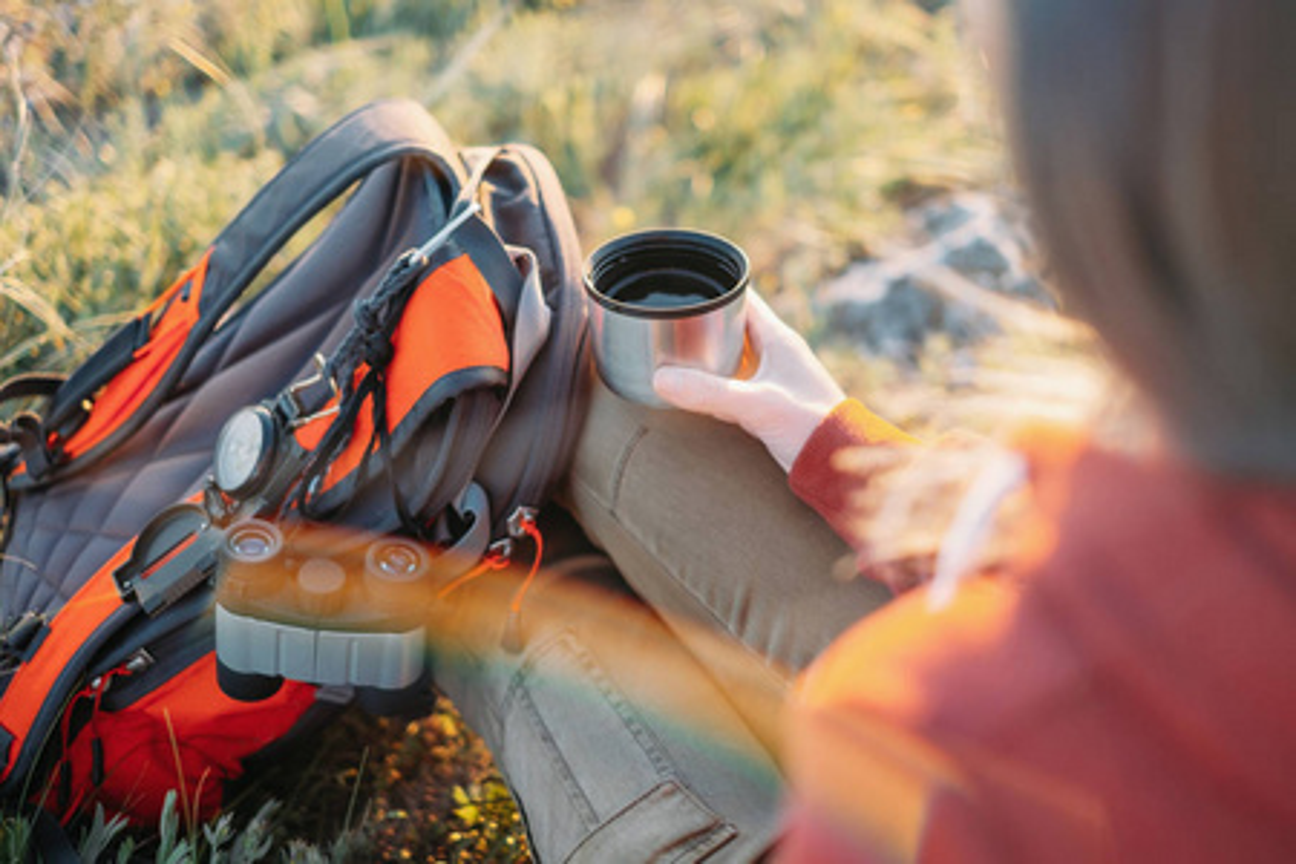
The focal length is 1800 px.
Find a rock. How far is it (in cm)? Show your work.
Position in the image: (920, 309)
Endpoints: (830, 332), (1026, 234)
Span in the image = sqrt((1026 - 830)^2 + (332 - 234)^2) = 219 px
True span: about 18.6 cm
Depth = focal length * true span / span in the image = 1800 * 18.6 / 219 = 152.9 cm
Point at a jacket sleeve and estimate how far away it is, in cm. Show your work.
Position in the image: (828, 468)
Endpoints: (819, 514), (862, 407)
Span in the image = sqrt((862 - 819)^2 + (514 - 407)^2) = 115 px
True span: about 5.9 cm
Depth = focal length * true span / span in the image = 1800 * 5.9 / 115 = 92.3 cm
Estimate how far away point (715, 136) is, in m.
1.682
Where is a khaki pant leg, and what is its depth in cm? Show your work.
Position in the image: (715, 540)
Endpoints: (588, 419), (825, 646)
Span in the image = sqrt((825 - 588)^2 + (646 - 419)^2) = 328 px
True span: about 17.6 cm
Depth = focal length * true span / span in the image = 1800 * 17.6 / 328 = 96.6 cm
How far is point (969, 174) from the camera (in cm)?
164.1
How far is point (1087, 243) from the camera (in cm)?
62.3
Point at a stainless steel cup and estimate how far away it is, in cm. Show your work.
Position in the image: (666, 306)
Endpoints: (597, 364), (735, 246)
Span in the image = sqrt((735 - 597)^2 + (364 - 246)^2) = 182 px
True span: about 9.7 cm
Depth = focal length * true span / span in the image = 1800 * 9.7 / 182 = 95.9 cm
